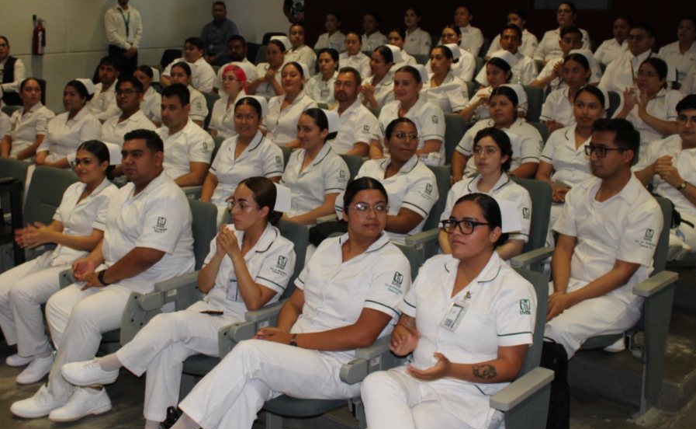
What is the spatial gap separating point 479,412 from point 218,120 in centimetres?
491

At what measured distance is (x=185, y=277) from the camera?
12.8 ft

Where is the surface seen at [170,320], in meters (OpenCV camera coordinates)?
(-0.73, 0.43, 3.49)

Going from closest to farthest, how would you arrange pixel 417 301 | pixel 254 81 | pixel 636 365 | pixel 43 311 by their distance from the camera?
pixel 417 301 → pixel 636 365 → pixel 43 311 → pixel 254 81

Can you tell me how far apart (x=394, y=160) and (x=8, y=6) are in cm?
732

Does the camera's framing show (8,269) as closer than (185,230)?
No

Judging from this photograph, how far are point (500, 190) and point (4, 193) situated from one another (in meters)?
2.61

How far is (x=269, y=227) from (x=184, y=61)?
14.9 ft

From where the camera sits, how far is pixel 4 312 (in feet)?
14.8

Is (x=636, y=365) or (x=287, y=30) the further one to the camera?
(x=287, y=30)

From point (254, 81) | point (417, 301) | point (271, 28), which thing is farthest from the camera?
point (271, 28)

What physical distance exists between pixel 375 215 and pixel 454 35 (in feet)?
18.3

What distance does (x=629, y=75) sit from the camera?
23.5ft

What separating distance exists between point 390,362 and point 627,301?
114cm

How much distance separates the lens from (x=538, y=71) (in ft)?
27.8

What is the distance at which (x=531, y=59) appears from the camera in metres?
8.33

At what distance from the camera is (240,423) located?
3.10 m

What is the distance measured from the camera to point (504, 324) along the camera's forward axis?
299 cm

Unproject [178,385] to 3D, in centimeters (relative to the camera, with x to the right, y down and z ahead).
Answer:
(-71, 71, 357)

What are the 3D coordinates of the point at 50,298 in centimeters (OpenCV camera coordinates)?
(-146, 41, 418)

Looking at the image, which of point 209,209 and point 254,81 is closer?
point 209,209

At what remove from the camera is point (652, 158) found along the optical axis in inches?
198

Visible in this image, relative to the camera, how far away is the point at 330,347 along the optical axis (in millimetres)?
3284
